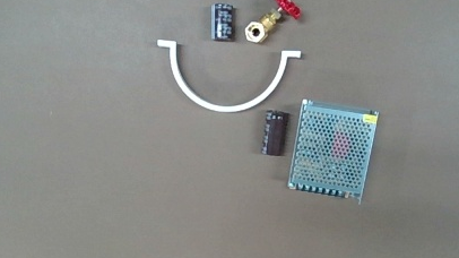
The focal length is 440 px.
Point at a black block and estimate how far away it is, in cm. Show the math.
Position in the image: (224, 20)
Endpoints: (222, 3), (222, 41)
Apparent size = 41 - 3 = 38 px
True size ≈ 4.9 cm
Distance from the camera = focal length * true size / apparent size = 440 * 4.9 / 38 = 56.7 cm
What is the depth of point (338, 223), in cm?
64.9
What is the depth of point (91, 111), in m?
0.65
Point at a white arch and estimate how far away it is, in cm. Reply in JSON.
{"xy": [227, 109], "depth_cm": 61.3}
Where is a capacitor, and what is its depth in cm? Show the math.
Position in the image: (275, 131)
Endpoints: (272, 155), (277, 112)
Apparent size = sqrt((277 - 272)^2 + (155 - 112)^2) = 43 px
True size ≈ 6.2 cm
Distance from the camera = focal length * true size / apparent size = 440 * 6.2 / 43 = 63.4 cm
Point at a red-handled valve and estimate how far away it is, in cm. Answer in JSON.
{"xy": [275, 16], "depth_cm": 58.5}
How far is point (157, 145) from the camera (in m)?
0.65
